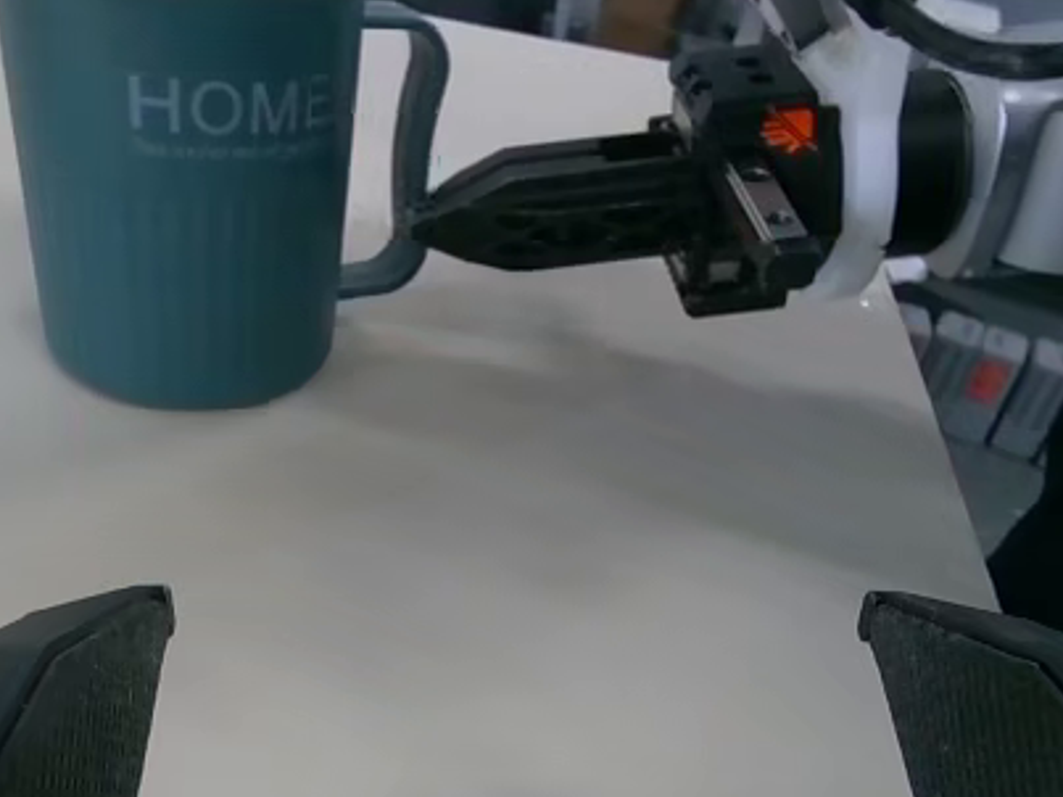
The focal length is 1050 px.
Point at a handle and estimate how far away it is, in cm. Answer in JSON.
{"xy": [404, 170], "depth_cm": 26.2}
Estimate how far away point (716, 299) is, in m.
0.270
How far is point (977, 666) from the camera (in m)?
0.083
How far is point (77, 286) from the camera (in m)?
0.232
